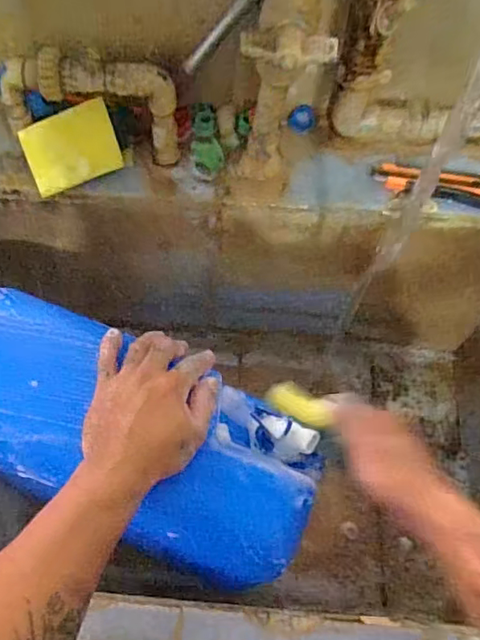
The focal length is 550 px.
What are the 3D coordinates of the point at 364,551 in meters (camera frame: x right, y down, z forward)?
(0.168, 0.316, 0.741)

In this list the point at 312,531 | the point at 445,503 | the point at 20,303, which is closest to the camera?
the point at 445,503

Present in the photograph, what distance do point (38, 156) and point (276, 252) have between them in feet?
1.011

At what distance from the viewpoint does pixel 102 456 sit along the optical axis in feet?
1.335

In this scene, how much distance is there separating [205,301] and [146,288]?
3.47 inches

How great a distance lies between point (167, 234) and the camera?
0.709 metres

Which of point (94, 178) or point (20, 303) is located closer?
point (20, 303)

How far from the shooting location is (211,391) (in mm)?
473

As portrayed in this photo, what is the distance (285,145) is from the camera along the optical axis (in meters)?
0.694

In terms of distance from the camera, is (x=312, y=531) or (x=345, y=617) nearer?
(x=345, y=617)

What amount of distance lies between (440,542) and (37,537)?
283mm

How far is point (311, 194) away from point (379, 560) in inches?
18.89

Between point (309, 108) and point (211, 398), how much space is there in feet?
1.307

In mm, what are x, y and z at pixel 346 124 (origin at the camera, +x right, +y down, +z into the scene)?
(113, -213, 691)

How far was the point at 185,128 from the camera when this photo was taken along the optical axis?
0.698 m

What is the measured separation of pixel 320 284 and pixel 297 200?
16.7 cm

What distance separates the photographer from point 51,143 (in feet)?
2.036

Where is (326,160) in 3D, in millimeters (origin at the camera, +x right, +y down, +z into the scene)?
(93, -176, 694)

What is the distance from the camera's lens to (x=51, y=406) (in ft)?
1.548

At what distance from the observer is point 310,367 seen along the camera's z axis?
34.41 inches

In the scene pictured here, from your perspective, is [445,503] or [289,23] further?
[289,23]

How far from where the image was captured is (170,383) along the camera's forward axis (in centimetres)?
44.0

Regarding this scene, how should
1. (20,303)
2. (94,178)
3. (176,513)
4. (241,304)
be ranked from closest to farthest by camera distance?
(176,513) → (20,303) → (94,178) → (241,304)
